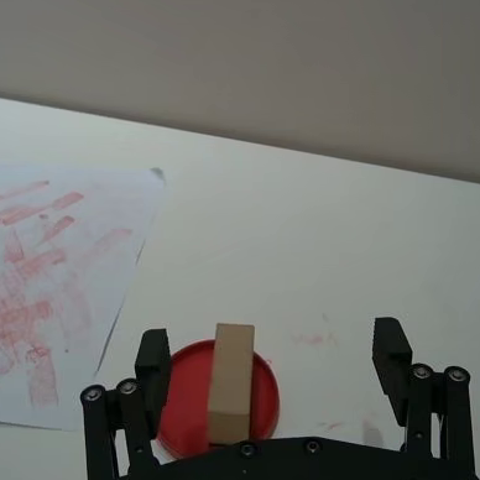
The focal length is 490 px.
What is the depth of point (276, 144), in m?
0.438
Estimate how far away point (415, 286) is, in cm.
32.2
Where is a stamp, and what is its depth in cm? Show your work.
Position in the image: (233, 384)
Edge pixels: (211, 383), (252, 385)
Apparent span = √((252 − 211)² + (385 − 383)²) = 41 px
Physical span ≈ 1.9 cm
Depth = focal length × physical span ÷ apparent span = 490 × 1.9 ÷ 41 = 22.7 cm
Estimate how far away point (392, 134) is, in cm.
41.3
